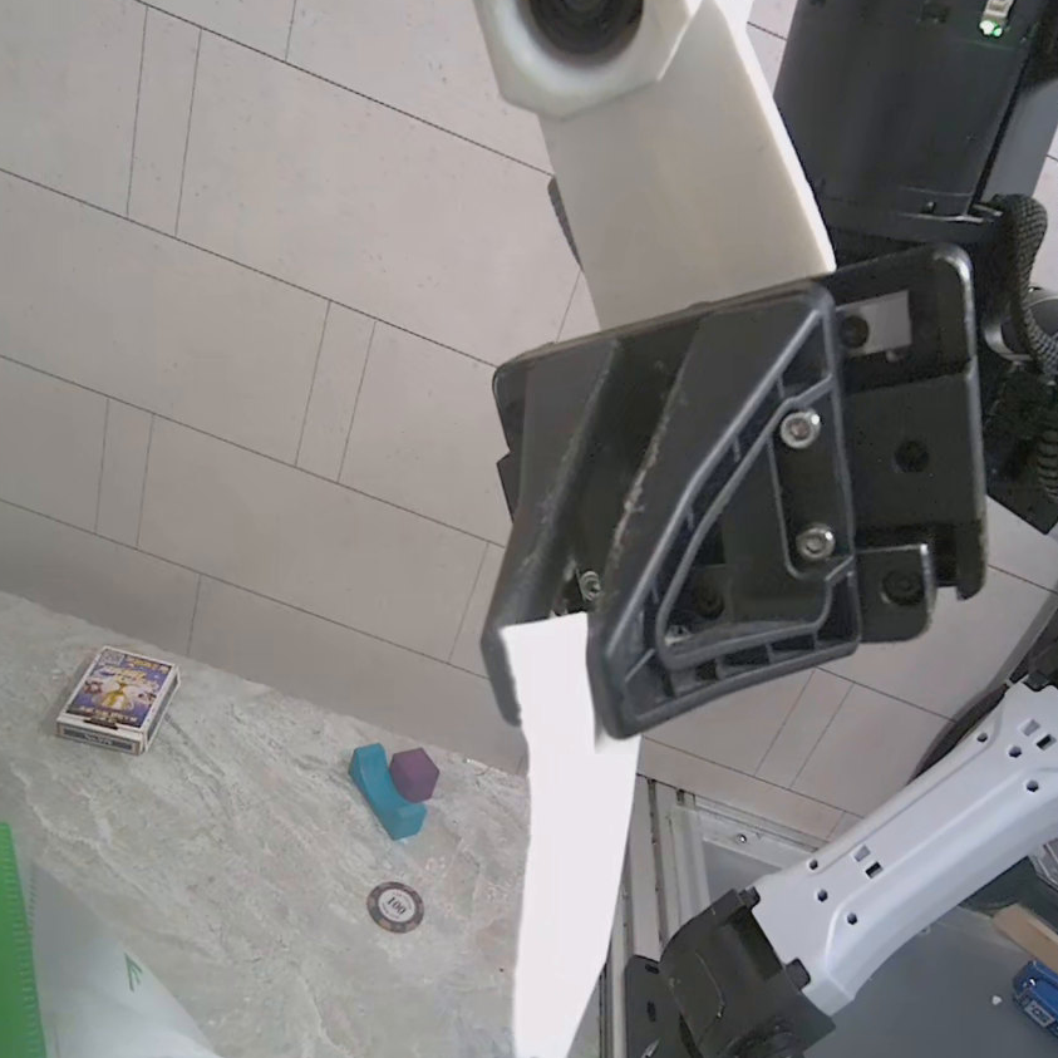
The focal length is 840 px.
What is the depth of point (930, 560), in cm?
17.6
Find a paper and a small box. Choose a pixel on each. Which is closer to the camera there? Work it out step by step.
Paper: at (584, 768), depth ≈ 12.2 cm
Small box: at (116, 705), depth ≈ 62.5 cm
Depths: 12.2 < 62.5
Closer: paper
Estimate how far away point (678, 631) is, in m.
0.14
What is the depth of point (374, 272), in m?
0.62
